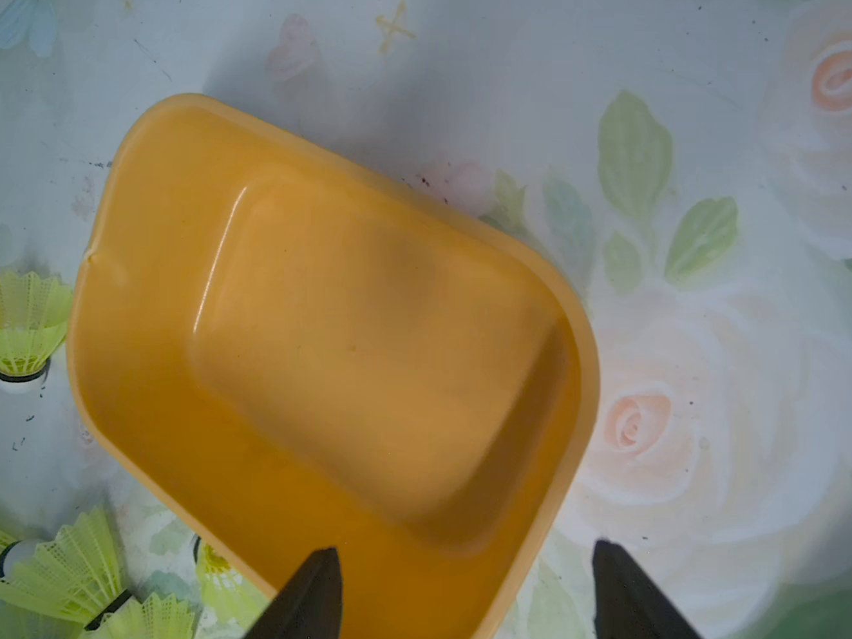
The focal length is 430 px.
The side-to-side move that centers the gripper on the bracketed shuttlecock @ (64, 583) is 25 cm left.
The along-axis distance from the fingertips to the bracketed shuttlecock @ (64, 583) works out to 11 cm.
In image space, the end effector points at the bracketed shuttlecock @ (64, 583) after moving down.
